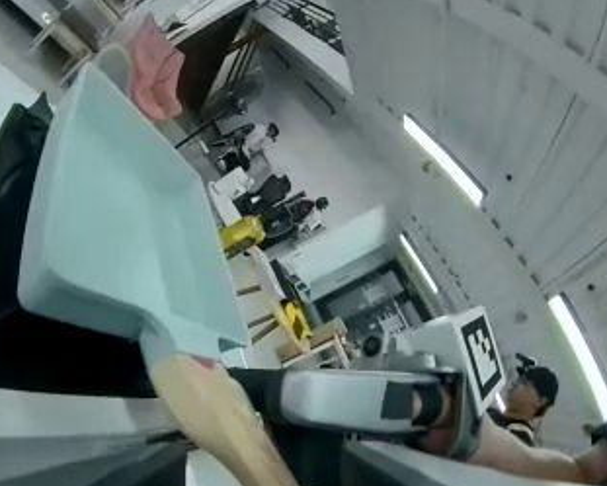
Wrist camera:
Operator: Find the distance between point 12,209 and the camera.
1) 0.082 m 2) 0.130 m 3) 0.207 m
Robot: 2
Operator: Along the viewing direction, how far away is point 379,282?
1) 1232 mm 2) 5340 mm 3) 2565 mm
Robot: 2
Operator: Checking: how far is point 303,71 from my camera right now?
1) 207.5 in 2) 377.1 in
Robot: 1
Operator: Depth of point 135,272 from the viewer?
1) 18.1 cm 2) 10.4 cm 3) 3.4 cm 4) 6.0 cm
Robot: 1
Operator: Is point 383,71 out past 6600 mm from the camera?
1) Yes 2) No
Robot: 2
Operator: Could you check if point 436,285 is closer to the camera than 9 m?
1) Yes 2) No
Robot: 1
